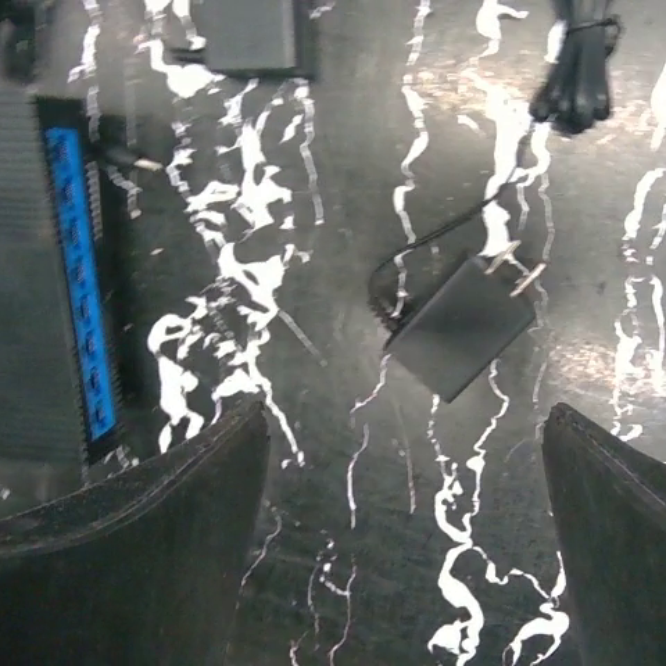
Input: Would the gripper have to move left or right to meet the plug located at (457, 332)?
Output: Horizontally, the plug located at (457, 332) is offset from the gripper to the right.
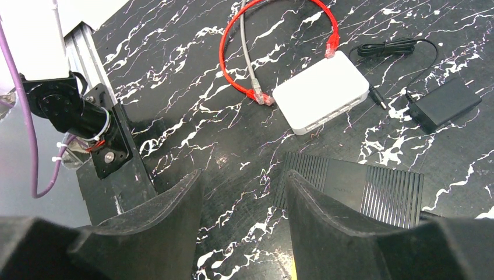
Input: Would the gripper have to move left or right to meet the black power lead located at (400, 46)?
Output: Horizontally, the black power lead located at (400, 46) is offset from the gripper to the right.
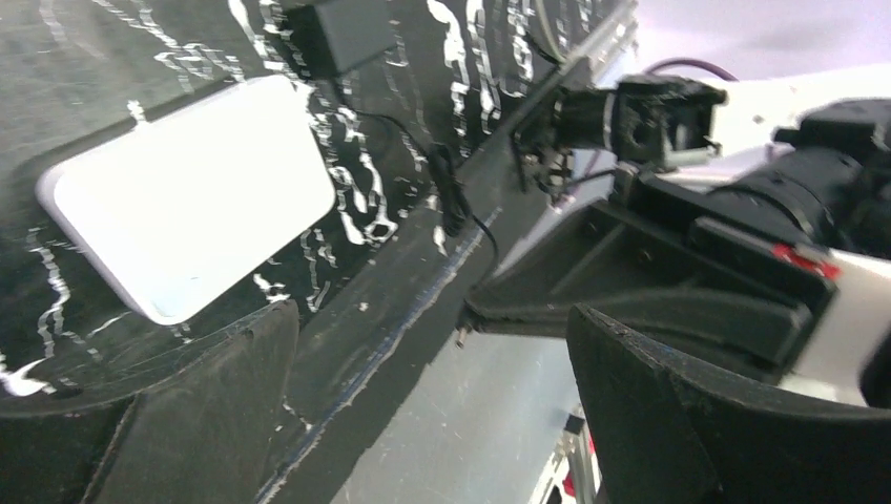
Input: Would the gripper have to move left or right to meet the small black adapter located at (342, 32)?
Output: Horizontally, the small black adapter located at (342, 32) is offset from the gripper to the left.
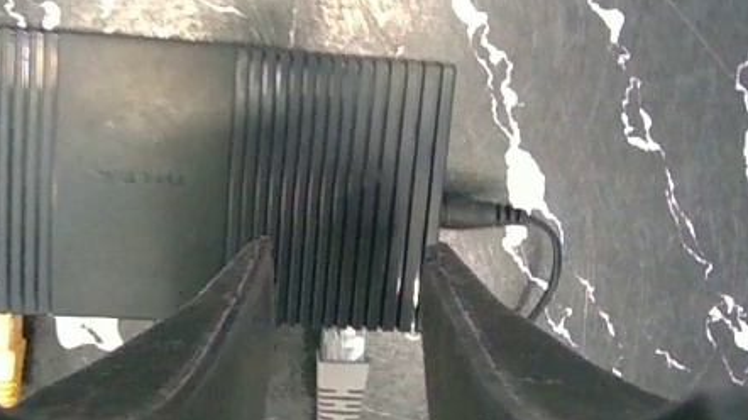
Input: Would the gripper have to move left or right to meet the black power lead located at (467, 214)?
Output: Horizontally, the black power lead located at (467, 214) is offset from the gripper to the right.
